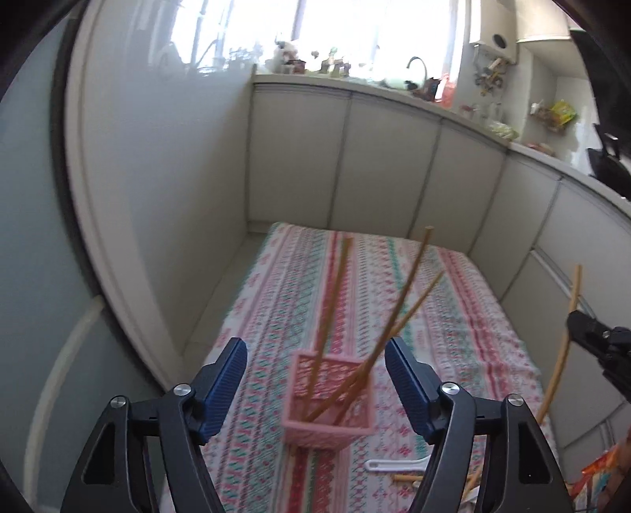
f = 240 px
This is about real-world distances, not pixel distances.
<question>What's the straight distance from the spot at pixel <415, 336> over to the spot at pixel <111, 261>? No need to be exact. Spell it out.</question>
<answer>Forty-six centimetres.</answer>
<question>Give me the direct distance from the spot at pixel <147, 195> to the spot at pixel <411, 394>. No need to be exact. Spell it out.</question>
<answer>Fifty-two centimetres.</answer>
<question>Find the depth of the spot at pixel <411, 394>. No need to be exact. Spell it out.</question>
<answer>Eight centimetres.</answer>
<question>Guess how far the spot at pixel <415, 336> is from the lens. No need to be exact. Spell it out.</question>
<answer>Thirty-nine centimetres.</answer>
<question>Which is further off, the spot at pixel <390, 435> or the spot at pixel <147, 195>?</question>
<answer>The spot at pixel <147, 195>.</answer>
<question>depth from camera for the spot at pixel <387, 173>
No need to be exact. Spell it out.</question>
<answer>Ninety-seven centimetres.</answer>
